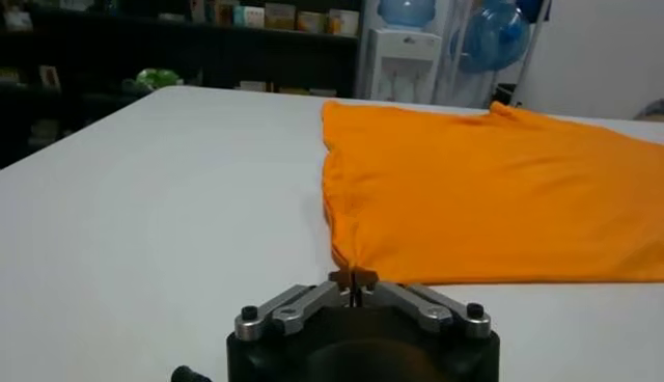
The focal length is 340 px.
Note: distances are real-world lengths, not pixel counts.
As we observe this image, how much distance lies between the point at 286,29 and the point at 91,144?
4.733 ft

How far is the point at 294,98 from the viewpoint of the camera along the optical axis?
2.102ft

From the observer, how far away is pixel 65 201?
0.278 m

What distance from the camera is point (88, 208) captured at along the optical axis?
0.274 meters

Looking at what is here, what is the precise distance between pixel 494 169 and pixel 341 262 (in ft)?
0.864

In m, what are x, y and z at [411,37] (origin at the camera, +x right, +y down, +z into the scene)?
(0.335, -0.685, 1.490)

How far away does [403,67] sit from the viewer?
1563mm

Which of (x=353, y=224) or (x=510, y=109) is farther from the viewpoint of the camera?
(x=510, y=109)

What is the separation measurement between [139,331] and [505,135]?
524mm

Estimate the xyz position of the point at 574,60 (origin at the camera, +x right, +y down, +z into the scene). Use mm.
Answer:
(1353, -754, 1908)

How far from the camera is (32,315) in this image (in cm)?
18.2

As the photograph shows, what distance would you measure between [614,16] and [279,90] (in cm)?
184.1

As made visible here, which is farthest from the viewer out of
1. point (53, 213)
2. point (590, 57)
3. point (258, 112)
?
point (590, 57)

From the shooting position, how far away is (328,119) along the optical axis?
51.3 cm

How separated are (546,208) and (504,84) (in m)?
1.843

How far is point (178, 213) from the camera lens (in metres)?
0.278

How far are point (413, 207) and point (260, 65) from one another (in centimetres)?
176.5

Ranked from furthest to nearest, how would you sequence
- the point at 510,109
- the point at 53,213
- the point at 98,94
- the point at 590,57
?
the point at 590,57 → the point at 98,94 → the point at 510,109 → the point at 53,213

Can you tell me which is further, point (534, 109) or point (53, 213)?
point (534, 109)

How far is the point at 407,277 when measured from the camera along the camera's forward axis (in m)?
0.227

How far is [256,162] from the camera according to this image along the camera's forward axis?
37.8 cm

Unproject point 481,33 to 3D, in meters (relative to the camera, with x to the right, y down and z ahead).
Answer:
(0.655, -0.715, 1.509)
